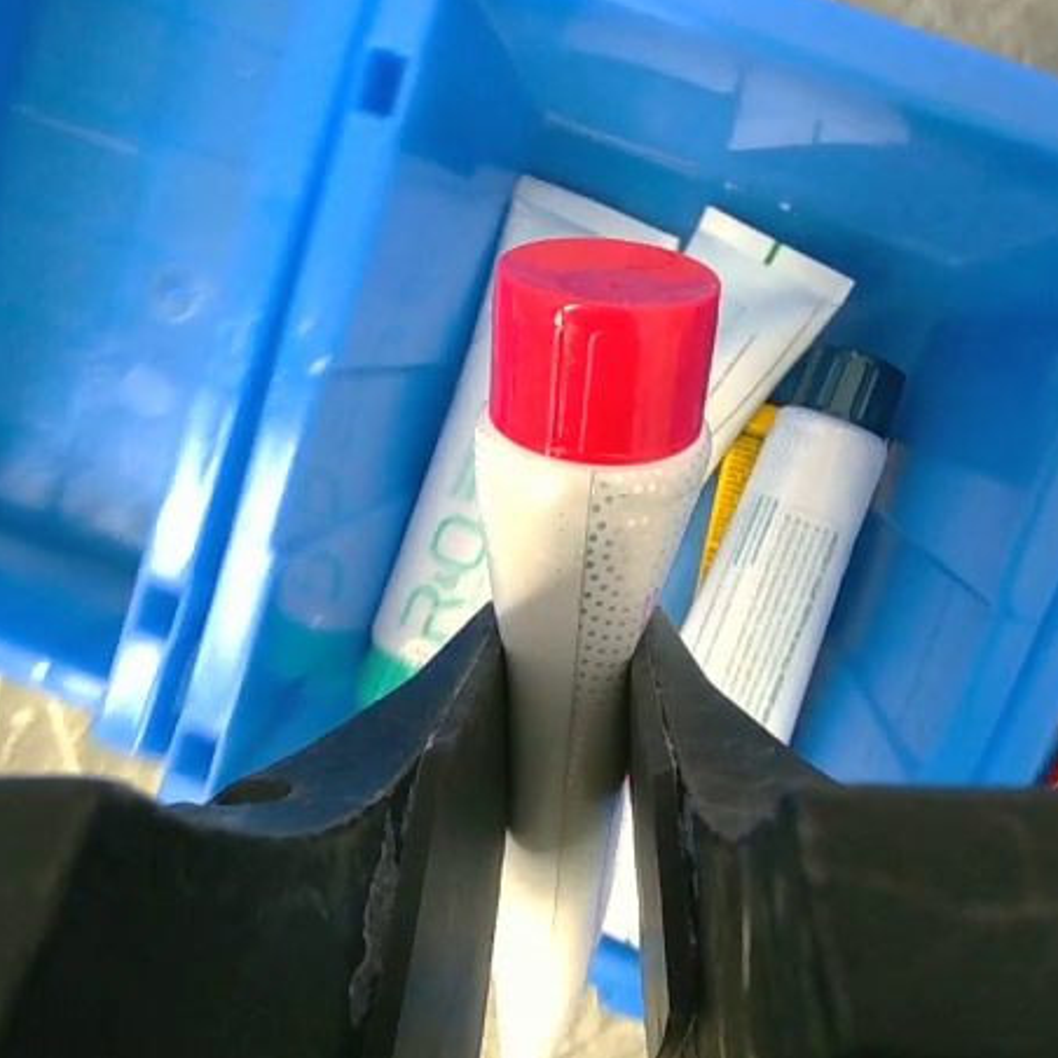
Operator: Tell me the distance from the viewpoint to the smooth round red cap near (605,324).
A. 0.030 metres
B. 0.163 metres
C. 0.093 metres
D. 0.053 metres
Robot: C
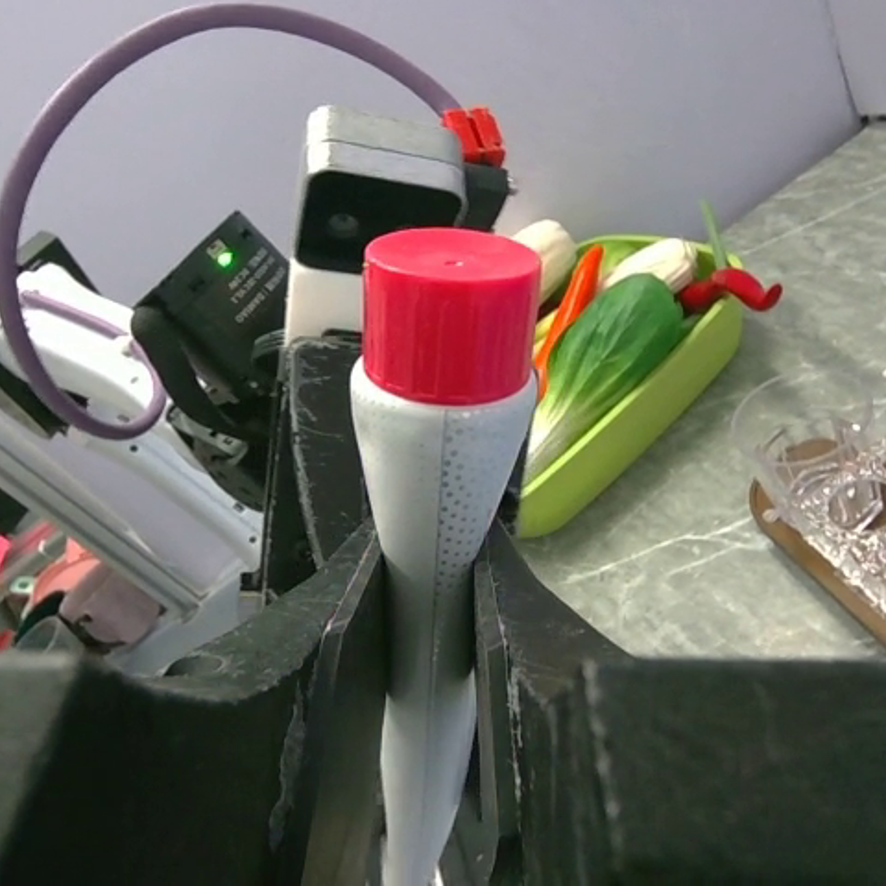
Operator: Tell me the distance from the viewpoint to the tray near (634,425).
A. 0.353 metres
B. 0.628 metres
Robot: B
